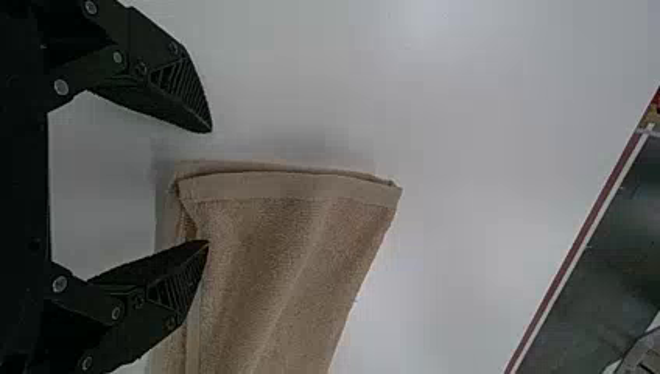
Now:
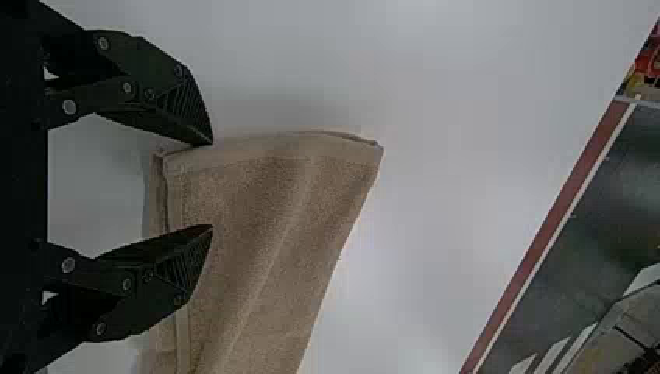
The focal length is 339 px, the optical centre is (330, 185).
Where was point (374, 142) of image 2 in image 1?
[390, 182]
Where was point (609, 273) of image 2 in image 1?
[631, 306]
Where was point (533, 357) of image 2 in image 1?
out of view
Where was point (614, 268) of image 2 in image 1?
[635, 302]
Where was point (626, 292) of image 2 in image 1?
[650, 327]
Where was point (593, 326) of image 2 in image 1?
[617, 363]
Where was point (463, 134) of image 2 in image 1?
[479, 170]
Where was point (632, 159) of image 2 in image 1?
[648, 188]
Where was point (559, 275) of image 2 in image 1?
[577, 307]
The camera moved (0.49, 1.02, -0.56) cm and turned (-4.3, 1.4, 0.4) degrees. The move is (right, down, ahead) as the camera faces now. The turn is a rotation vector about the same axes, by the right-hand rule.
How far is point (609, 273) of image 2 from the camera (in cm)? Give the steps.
Same point in image 1: (631, 306)
Lens distortion: small
Without the rotation = (631, 306) rotated by (4.3, -1.4, -0.4) degrees = (611, 274)
Parallax in x = 611 - 609 = 2 px, too small to triangulate
Depth by eye ≈ 418.6 cm
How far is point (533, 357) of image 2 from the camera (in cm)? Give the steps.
Same point in image 1: out of view, so can't triangulate
Depth by eye ≈ 421.6 cm
